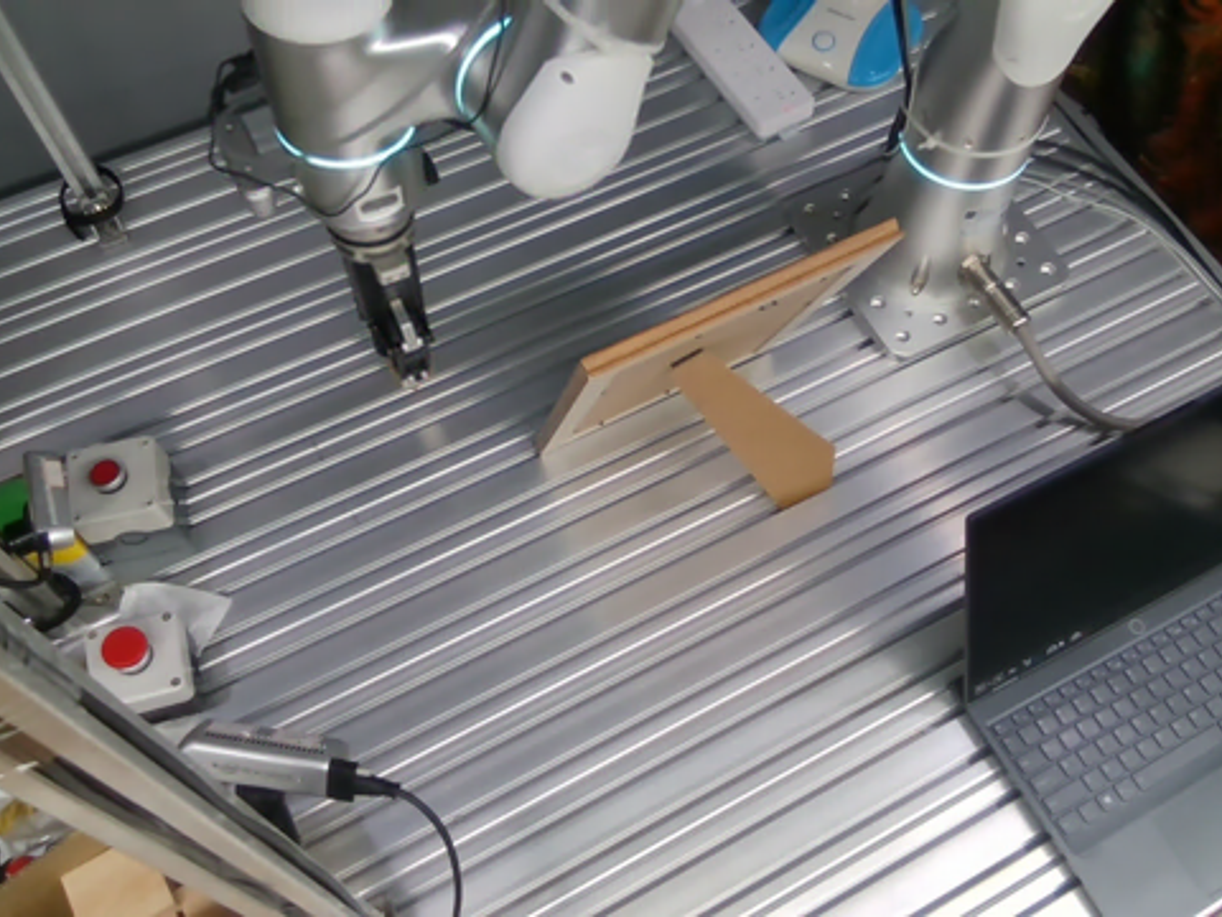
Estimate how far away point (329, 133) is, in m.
0.802
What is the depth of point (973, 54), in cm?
95.7
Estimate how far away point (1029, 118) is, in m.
1.013
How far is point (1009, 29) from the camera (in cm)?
90.4
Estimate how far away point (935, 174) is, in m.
1.077
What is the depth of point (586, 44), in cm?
71.3
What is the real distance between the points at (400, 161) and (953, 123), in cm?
47.8
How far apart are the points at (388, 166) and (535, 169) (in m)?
0.146
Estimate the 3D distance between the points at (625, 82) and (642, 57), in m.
0.019
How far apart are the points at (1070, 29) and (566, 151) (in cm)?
43.7
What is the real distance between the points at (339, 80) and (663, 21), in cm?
21.5
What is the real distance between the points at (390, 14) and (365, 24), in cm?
1.8
